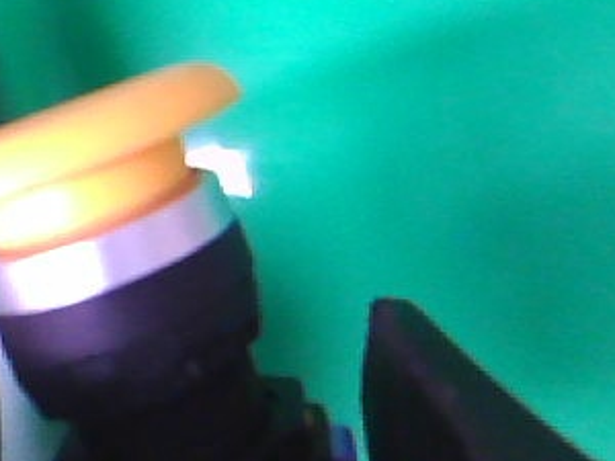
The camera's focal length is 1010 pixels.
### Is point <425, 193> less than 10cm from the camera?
No.

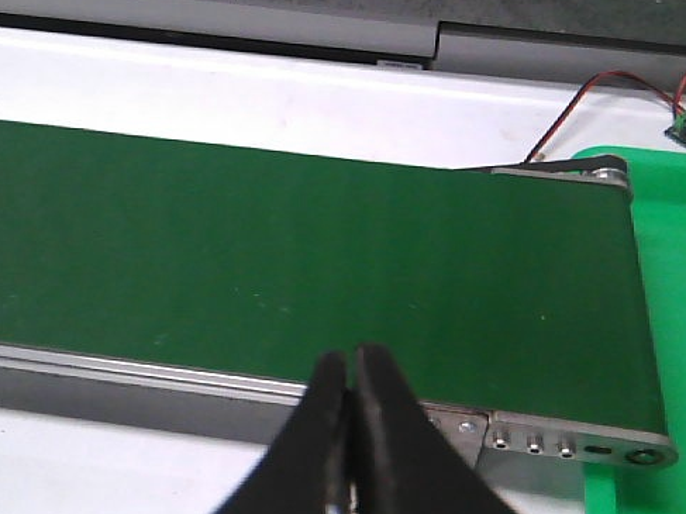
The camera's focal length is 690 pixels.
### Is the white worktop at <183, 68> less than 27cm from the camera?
No.

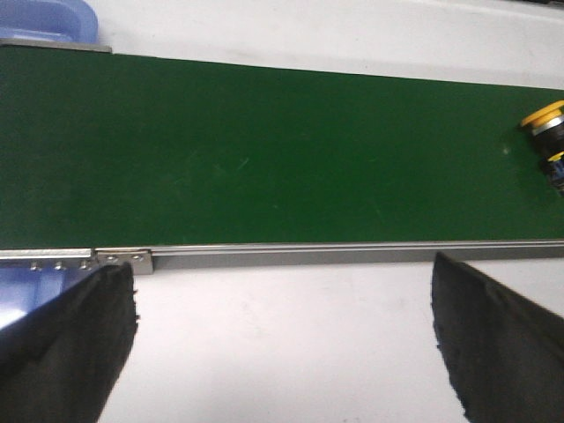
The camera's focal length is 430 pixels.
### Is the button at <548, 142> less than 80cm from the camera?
Yes.

